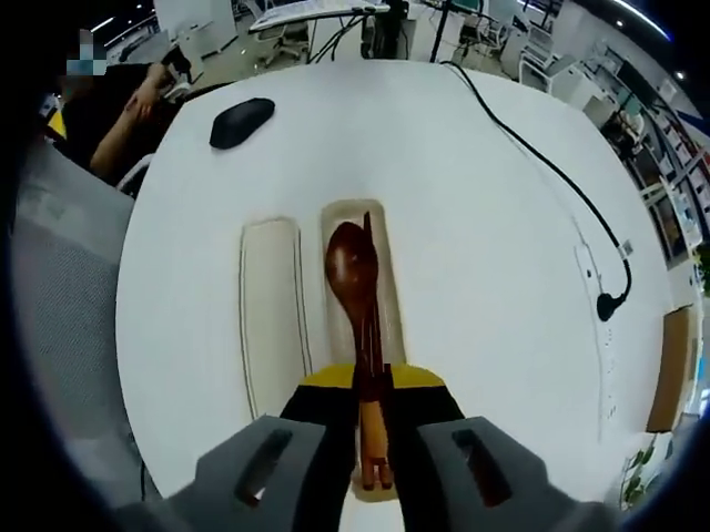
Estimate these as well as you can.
Q1. Checking: how far is the cutlery case at 388,321 from my camera right now, in m? No need to be exact.
A1. 0.16

Q2. From where this photo was taken, how far away is the spot at 426,345, in m? No need to be exact.
A2. 0.17

Q3. What's the camera's distance to the spot at 514,118, in m? No need to be exact.
A3. 0.30

Q4. Which has the lower depth value, the spot at 515,198 or the spot at 195,400?
A4. spot at 195,400

